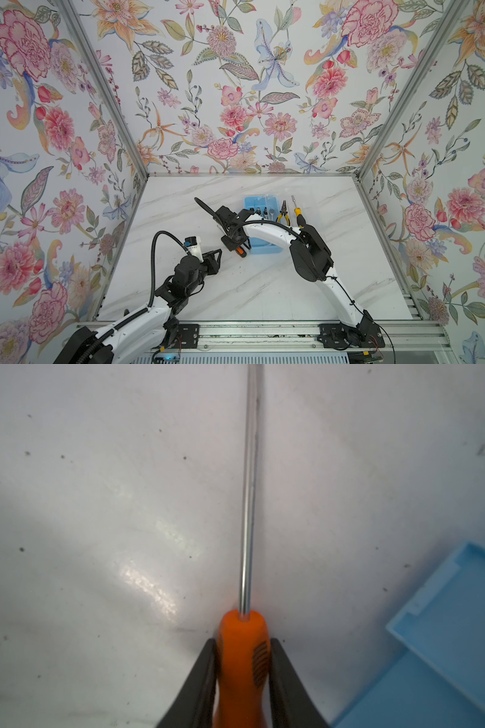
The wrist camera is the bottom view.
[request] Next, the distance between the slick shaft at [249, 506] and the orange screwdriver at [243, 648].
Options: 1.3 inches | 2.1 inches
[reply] 2.1 inches
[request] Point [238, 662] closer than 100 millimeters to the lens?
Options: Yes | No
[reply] Yes
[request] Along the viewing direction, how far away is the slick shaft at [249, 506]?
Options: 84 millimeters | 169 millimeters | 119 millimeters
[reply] 84 millimeters
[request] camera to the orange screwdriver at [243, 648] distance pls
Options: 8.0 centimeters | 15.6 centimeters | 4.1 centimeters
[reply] 8.0 centimeters
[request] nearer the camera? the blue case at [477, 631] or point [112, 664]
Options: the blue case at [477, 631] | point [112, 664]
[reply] the blue case at [477, 631]
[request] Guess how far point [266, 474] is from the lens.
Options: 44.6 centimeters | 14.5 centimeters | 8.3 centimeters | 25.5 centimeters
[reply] 8.3 centimeters
